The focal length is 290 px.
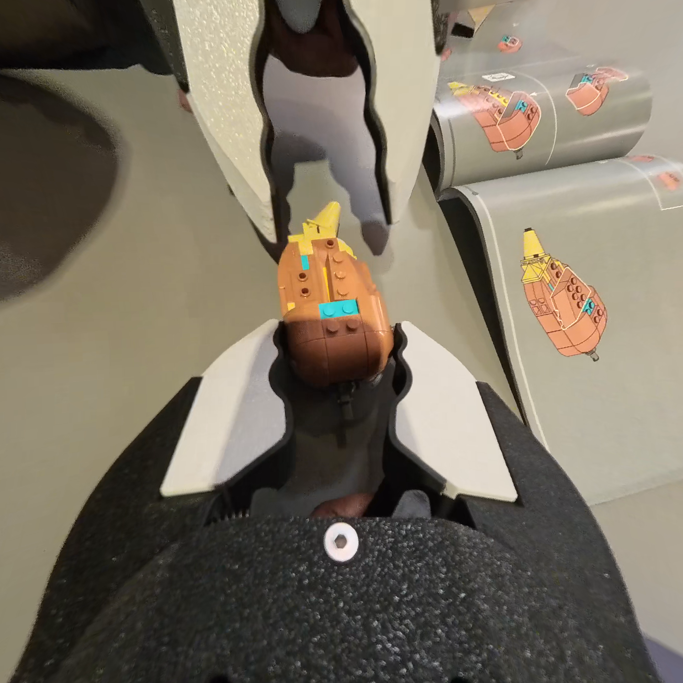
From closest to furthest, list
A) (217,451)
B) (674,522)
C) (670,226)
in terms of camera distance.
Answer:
(217,451) → (674,522) → (670,226)

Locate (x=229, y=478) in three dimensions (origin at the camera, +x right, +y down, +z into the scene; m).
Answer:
(-0.025, 0.030, 0.063)

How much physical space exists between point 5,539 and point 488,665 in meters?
0.193

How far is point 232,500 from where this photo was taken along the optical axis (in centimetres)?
6.4

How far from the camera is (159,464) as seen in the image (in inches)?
2.59

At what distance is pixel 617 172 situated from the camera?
161 millimetres

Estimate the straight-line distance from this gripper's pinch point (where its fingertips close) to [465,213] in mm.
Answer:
112

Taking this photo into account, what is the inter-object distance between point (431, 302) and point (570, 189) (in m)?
0.096

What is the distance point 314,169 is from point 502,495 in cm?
19.8

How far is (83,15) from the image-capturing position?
18.1cm

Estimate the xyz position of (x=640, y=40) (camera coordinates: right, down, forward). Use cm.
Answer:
(23.8, -24.0, 22.8)

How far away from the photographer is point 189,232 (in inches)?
6.75

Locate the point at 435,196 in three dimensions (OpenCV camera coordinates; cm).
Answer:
(6.0, -9.2, 18.2)

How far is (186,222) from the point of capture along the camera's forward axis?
173mm

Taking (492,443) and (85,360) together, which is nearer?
(492,443)

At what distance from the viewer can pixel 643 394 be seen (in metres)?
0.146

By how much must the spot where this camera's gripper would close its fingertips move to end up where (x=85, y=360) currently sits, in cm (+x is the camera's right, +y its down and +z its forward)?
(-13.3, 1.8, 0.4)

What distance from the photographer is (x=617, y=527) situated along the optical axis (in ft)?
0.436

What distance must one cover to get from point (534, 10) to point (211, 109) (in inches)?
12.17

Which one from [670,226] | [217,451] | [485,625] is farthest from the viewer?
[670,226]

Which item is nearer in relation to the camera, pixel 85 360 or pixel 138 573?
pixel 138 573

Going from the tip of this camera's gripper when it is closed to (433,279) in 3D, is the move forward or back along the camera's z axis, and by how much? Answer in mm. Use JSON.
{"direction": "forward", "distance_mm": 23}

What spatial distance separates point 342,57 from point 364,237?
0.085 m

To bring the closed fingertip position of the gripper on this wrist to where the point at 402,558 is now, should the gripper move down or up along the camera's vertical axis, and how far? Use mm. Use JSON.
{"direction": "down", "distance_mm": 45}

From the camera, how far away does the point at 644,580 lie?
127mm

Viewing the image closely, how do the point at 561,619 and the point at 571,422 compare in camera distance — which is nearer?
the point at 561,619
